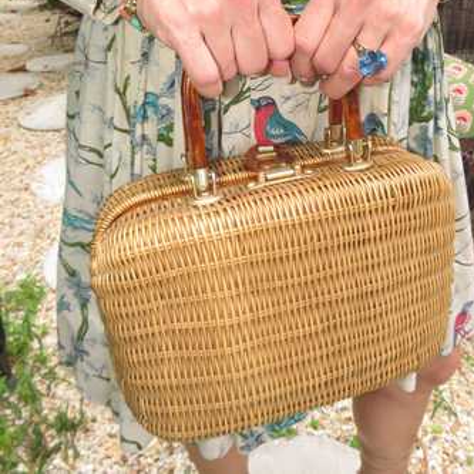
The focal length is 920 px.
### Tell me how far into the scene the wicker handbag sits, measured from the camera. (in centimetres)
68 cm.

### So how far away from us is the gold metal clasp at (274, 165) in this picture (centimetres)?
71 cm.

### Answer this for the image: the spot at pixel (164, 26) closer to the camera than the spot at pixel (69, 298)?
Yes.

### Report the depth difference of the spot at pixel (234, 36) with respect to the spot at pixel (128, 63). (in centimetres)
-13 cm.

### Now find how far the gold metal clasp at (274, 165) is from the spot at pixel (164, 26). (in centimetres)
14 cm.

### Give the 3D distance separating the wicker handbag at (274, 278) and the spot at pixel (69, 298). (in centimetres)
30 cm.

